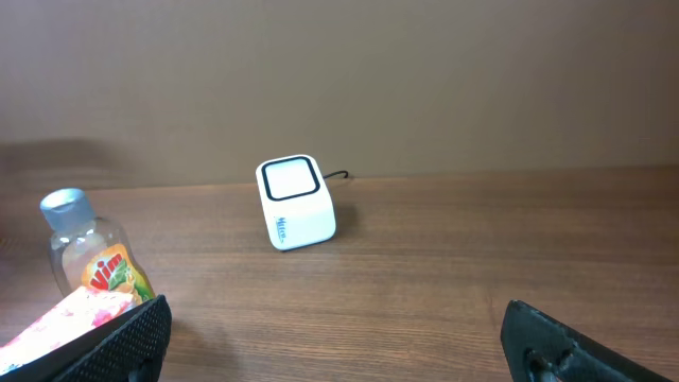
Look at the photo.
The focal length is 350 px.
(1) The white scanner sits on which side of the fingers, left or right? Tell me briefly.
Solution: Confirmed: left.
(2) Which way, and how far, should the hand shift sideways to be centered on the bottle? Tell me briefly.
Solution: 205mm to the left or so.
